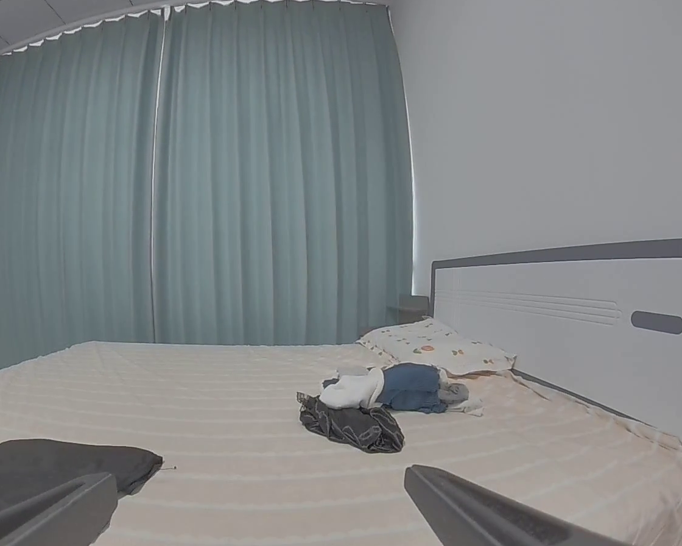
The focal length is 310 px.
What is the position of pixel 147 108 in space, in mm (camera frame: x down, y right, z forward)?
(-1181, -1233, 1787)

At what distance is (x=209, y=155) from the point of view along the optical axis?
188.1 centimetres

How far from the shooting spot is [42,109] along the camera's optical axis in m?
1.582

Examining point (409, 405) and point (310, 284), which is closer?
point (409, 405)

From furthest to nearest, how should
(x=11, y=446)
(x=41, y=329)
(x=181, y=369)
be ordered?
1. (x=41, y=329)
2. (x=181, y=369)
3. (x=11, y=446)

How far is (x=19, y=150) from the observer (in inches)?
60.16

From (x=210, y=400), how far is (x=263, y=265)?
124.1cm

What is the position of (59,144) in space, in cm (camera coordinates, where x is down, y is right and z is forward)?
(-102.9, -191.4, 162.2)

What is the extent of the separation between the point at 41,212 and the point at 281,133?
5.847 feet

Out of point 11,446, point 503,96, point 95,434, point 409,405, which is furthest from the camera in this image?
point 503,96

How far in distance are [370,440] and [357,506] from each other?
0.618 ft

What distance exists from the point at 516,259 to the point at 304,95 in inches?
65.34

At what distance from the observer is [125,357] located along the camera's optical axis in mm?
1141

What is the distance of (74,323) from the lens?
5.307 feet

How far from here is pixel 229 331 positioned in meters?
1.880

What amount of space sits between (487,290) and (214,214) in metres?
1.566

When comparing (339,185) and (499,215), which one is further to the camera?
(339,185)

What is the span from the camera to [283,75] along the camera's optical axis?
6.605 ft

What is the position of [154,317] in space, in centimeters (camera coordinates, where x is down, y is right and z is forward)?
(26.9, -118.0, 176.4)

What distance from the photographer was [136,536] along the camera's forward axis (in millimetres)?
258

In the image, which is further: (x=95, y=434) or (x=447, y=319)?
(x=447, y=319)

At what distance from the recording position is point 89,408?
59.7 cm

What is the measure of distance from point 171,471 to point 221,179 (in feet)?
5.947
